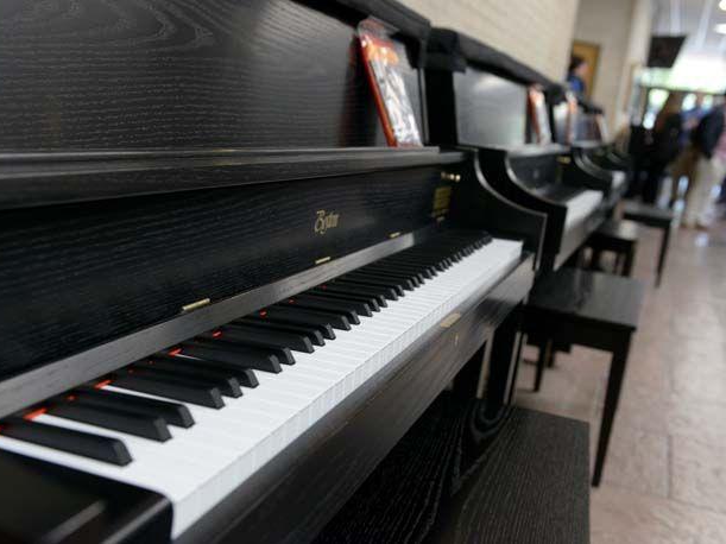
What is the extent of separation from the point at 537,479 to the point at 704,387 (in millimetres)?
2356

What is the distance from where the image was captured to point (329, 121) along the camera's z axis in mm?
1447

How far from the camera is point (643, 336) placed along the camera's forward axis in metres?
3.94

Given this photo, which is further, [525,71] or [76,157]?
[525,71]

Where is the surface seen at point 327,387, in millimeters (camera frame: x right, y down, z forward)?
(-44, 142, 819)

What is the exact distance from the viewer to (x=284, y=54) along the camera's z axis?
129 centimetres

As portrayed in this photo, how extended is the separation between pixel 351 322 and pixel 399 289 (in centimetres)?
24

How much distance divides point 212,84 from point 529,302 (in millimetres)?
1549

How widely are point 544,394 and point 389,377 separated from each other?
7.09 ft

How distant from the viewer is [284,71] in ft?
4.22

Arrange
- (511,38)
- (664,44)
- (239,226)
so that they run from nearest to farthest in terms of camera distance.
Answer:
(239,226)
(511,38)
(664,44)

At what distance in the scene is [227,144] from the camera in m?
1.11

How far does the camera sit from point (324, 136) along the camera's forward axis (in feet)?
4.70

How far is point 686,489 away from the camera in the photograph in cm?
226

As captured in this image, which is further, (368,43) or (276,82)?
(368,43)

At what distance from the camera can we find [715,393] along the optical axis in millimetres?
3184

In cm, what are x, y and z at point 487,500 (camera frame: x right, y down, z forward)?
(22, 41, 119)

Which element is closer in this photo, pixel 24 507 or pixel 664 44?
pixel 24 507

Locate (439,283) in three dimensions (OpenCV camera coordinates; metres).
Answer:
(0.16, 0.02, 1.43)

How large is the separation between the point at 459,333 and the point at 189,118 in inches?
25.7

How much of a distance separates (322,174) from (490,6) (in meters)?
2.86

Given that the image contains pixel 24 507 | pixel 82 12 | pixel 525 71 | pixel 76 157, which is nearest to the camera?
pixel 24 507

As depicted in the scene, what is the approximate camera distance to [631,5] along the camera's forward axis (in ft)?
32.6
